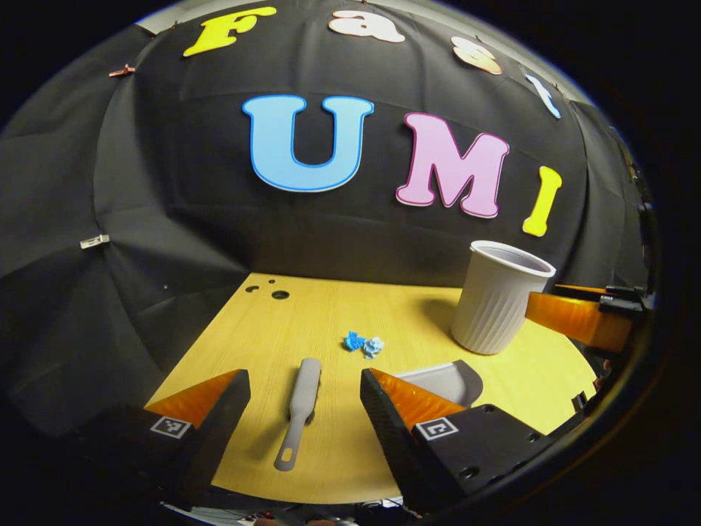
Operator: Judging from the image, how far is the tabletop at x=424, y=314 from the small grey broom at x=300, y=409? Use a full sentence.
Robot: As the crow flies, the tabletop at x=424, y=314 to the small grey broom at x=300, y=409 is 484 mm.
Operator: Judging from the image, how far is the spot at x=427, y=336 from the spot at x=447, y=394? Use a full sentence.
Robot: As the crow flies, the spot at x=427, y=336 to the spot at x=447, y=394 is 214 mm.
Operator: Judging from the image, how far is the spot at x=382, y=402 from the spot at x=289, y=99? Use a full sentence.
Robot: As the crow flies, the spot at x=382, y=402 to the spot at x=289, y=99 is 607 mm.
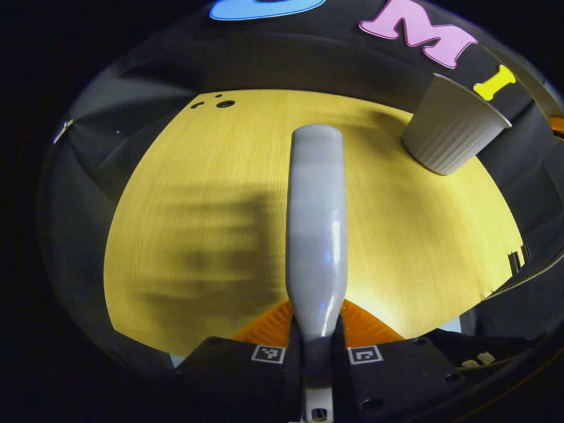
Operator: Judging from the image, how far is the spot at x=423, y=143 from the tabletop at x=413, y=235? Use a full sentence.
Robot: As the crow flies, the spot at x=423, y=143 to the tabletop at x=413, y=235 is 226 mm.
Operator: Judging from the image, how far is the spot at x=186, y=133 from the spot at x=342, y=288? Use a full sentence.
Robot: As the crow flies, the spot at x=186, y=133 to the spot at x=342, y=288 is 407 mm.
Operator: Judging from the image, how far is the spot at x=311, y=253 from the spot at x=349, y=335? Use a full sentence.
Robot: As the crow flies, the spot at x=311, y=253 to the spot at x=349, y=335 is 56 mm.
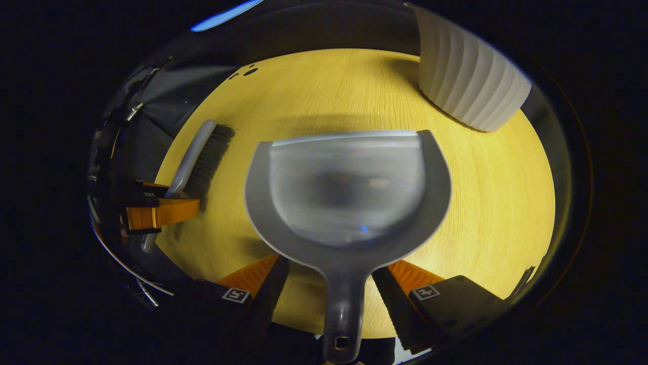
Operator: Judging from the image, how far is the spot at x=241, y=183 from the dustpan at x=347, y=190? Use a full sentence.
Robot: As the crow flies, the spot at x=241, y=183 to the dustpan at x=347, y=190 is 141 mm.
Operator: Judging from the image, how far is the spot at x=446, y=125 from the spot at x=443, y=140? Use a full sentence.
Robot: As the crow flies, the spot at x=446, y=125 to the spot at x=443, y=140 is 37 mm.
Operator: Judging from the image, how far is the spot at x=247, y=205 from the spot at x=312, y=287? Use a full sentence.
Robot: As the crow flies, the spot at x=247, y=205 to the spot at x=312, y=287 is 117 mm.
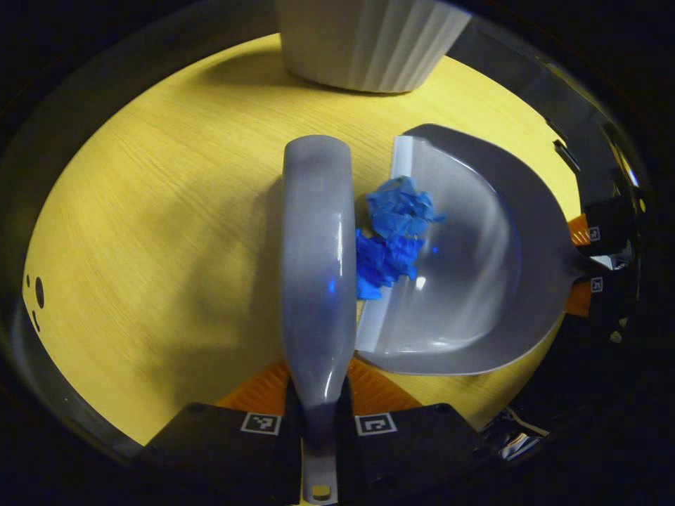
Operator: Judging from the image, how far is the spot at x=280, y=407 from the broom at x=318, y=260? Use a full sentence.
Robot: As the crow flies, the spot at x=280, y=407 to the broom at x=318, y=260 is 74 mm.
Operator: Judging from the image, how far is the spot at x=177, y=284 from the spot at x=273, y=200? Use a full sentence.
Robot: As the crow flies, the spot at x=177, y=284 to the spot at x=273, y=200 is 108 mm.
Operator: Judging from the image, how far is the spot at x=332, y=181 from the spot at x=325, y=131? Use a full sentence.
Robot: As the crow flies, the spot at x=332, y=181 to the spot at x=325, y=131 is 108 mm.
